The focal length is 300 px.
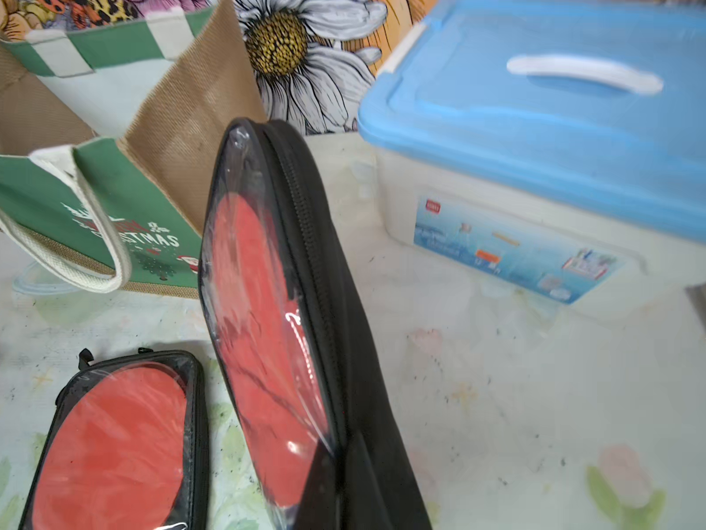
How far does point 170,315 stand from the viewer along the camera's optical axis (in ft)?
1.280

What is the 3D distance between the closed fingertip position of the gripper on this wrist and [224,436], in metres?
0.284

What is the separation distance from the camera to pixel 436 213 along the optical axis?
33.2 cm

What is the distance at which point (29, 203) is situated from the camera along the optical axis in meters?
0.251

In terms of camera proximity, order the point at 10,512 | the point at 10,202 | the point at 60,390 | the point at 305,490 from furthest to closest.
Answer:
the point at 60,390 > the point at 10,512 > the point at 10,202 > the point at 305,490

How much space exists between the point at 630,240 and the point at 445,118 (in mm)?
168

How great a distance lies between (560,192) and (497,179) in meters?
0.042

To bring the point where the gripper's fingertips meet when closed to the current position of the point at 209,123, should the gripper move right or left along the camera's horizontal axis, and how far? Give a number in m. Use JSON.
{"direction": "left", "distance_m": 0.115}

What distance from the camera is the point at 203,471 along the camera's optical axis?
0.285 metres

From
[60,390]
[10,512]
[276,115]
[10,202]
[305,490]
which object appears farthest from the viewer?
[276,115]

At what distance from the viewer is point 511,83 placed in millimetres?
277

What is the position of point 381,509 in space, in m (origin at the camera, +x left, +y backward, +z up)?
(-0.006, -0.065, -0.051)

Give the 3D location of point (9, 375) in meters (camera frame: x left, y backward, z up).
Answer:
(0.458, -0.363, -0.137)

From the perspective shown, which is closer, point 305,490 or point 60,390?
point 305,490

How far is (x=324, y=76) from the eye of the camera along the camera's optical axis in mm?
506

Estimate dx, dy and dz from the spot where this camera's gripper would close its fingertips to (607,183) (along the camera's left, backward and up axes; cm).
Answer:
(-17.6, -11.9, 10.4)

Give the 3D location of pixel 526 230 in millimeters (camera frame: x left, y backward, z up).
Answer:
(-160, -286, 29)

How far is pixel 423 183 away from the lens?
1.005 ft

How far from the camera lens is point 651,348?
0.332 meters

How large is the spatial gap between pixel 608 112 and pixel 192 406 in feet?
1.483

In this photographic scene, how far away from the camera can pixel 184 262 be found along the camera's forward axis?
1.099 feet

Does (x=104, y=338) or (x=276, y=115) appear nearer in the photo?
(x=104, y=338)

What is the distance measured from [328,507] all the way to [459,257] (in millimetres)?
343

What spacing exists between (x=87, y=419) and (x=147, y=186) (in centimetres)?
26.0

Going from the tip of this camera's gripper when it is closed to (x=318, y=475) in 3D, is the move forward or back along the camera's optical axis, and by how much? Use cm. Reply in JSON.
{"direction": "back", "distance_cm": 2.0}

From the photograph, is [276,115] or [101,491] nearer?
[101,491]

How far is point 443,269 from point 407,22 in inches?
13.31
